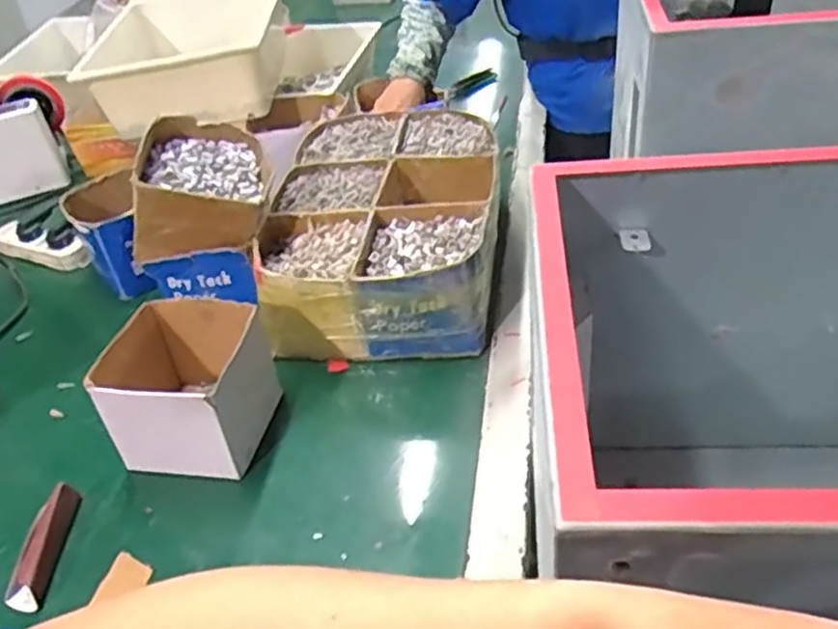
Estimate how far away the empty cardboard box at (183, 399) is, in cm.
76.8
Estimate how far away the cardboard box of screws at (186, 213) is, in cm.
88.4
